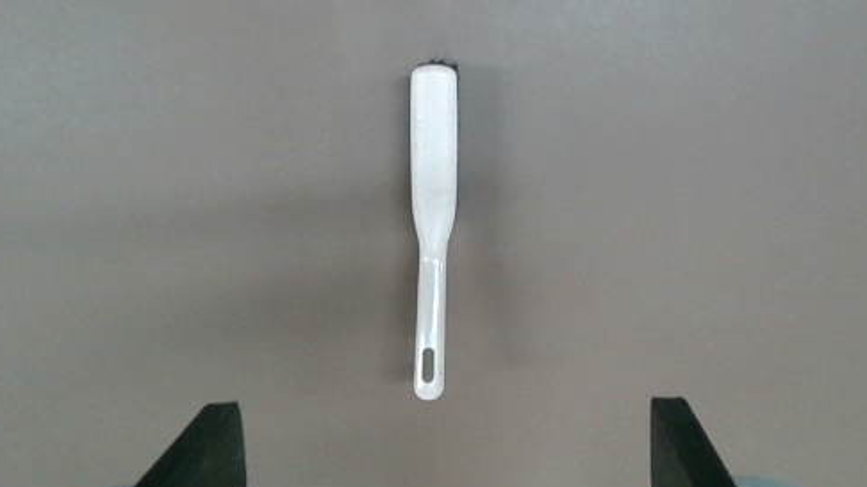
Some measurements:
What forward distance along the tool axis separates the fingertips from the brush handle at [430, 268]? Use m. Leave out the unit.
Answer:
0.411
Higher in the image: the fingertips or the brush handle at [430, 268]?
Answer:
the brush handle at [430, 268]
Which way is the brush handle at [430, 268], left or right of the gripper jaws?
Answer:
left
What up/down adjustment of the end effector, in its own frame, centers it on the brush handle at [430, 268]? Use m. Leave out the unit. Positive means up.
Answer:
-0.080
